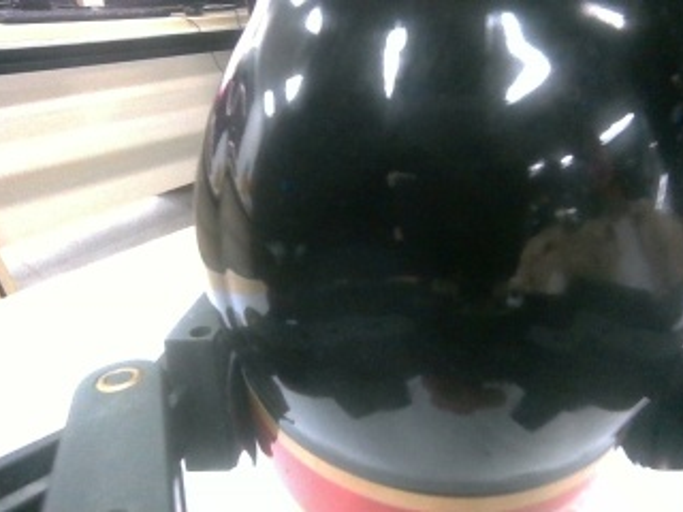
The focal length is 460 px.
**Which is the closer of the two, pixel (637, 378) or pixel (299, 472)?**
Pixel (637, 378).

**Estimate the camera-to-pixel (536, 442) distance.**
6.3 cm.

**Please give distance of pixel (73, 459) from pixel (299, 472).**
3.6 cm.

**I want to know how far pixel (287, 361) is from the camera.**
6.6 cm.

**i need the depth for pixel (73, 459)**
5.8 cm.

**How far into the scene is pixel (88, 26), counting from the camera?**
113.4 cm.

